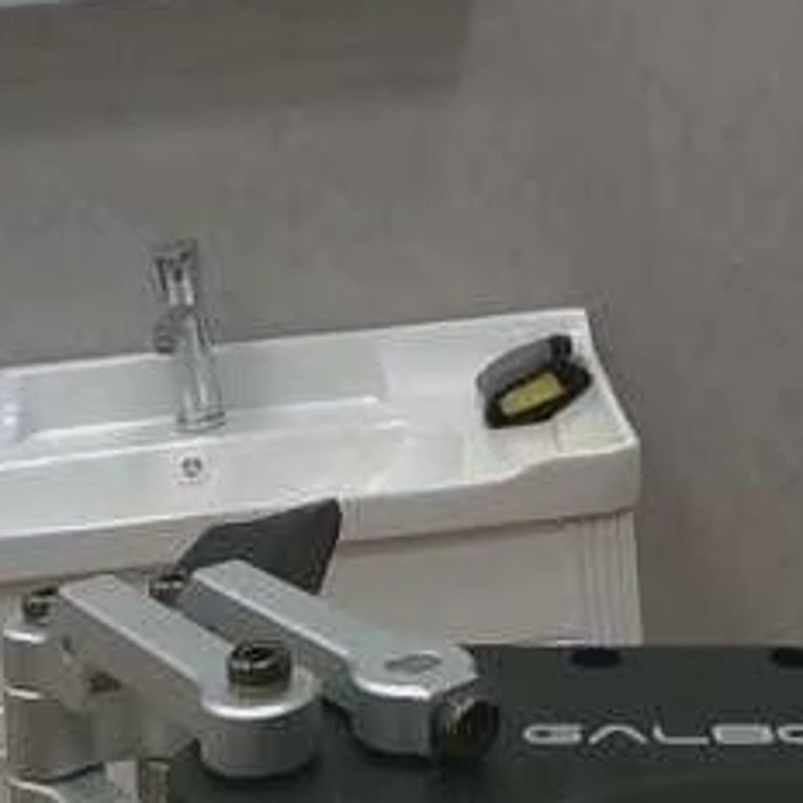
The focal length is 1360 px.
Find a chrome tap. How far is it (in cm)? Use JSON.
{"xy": [178, 337], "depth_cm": 125.6}
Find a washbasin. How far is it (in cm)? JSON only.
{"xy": [39, 468], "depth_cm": 129.2}
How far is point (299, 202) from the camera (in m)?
1.413
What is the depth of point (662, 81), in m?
1.438
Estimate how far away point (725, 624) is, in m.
1.517
